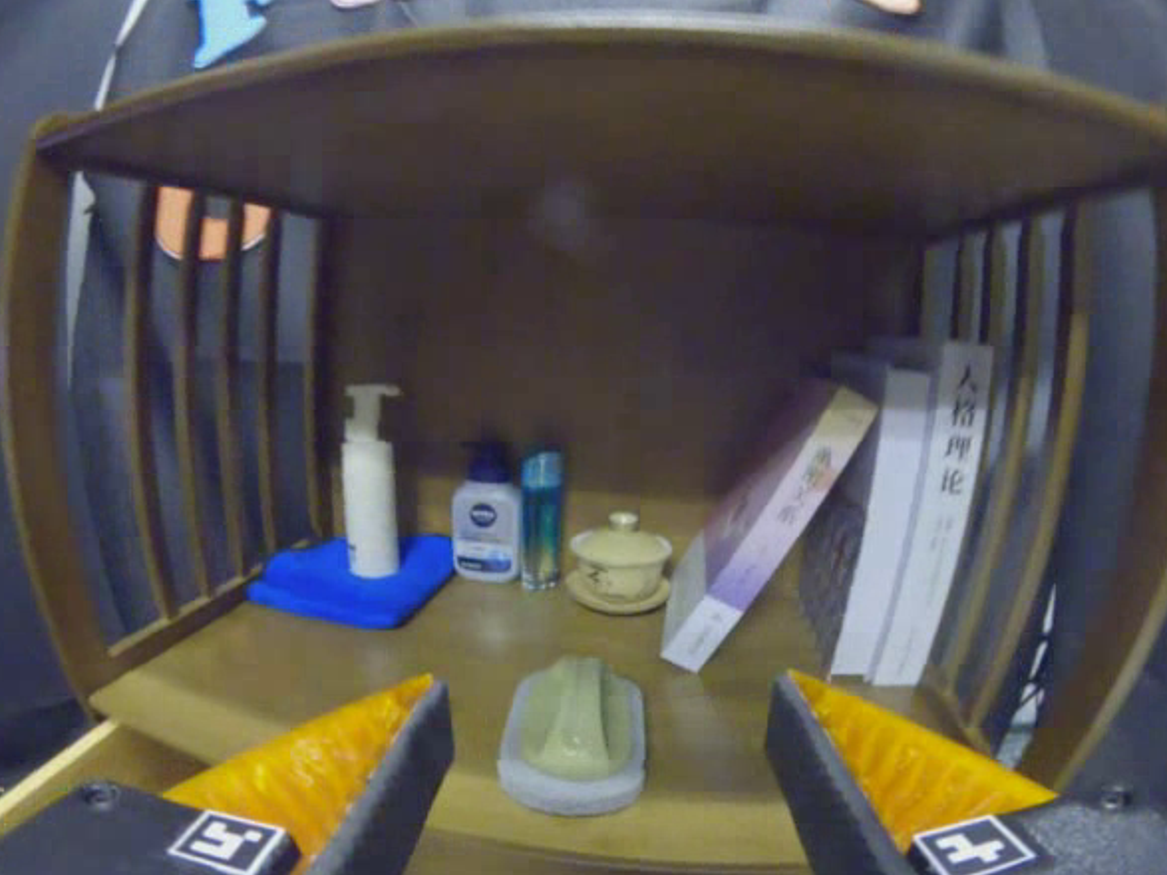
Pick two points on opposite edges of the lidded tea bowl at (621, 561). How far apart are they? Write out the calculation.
Actual size: about 7.4 cm
Edges: (574, 561), (669, 566)
Apparent size = sqrt((669 - 574)^2 + (566 - 561)^2) = 95 px
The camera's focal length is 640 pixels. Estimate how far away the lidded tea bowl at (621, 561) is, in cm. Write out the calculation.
Depth = focal length * actual size / apparent size = 640 * 7.4 / 95 = 49.9 cm
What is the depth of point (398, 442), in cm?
57.0
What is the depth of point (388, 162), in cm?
34.5
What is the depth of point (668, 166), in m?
0.352
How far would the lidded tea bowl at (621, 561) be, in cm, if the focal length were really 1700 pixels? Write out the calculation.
Depth = focal length * actual size / apparent size = 1700 * 7.4 / 95 = 132.4 cm
